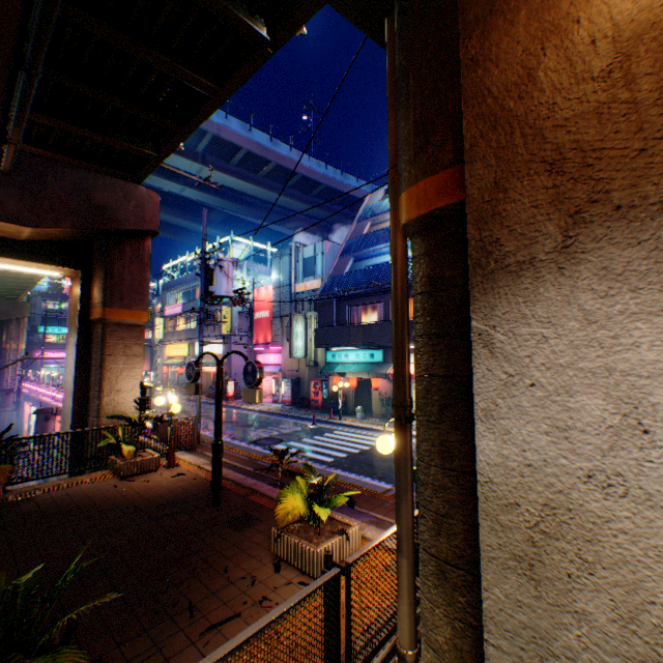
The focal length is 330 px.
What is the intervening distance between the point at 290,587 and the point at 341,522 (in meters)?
1.30

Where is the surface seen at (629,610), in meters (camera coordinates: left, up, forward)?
(-1.63, -1.53, 1.82)

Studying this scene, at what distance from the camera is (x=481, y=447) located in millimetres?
2377

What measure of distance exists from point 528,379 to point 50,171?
12.7m

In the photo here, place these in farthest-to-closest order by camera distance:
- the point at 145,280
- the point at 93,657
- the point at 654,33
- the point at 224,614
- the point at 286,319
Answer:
the point at 286,319, the point at 145,280, the point at 224,614, the point at 93,657, the point at 654,33

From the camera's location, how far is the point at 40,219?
9195 millimetres

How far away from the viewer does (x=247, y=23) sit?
584cm

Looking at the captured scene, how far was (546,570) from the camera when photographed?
2.08 m

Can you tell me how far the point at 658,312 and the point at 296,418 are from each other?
65.6ft

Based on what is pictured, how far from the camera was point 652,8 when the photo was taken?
191 centimetres

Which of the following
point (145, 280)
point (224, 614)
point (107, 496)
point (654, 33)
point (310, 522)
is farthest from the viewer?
point (145, 280)

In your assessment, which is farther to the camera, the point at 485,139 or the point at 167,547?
the point at 167,547

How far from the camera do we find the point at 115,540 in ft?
19.5

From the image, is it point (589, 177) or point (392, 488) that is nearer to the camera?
point (589, 177)

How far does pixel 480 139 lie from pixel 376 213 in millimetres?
22492

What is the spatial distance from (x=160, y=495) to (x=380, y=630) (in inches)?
246

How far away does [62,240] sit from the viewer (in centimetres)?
1069

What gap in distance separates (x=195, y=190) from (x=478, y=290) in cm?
4288

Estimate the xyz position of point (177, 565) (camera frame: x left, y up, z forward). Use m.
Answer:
(2.42, -3.67, 5.21)

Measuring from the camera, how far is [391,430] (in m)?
16.1

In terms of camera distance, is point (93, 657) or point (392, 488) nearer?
point (93, 657)

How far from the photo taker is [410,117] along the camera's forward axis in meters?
3.36

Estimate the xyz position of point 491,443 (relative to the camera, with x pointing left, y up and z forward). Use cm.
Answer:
(-113, -79, 233)
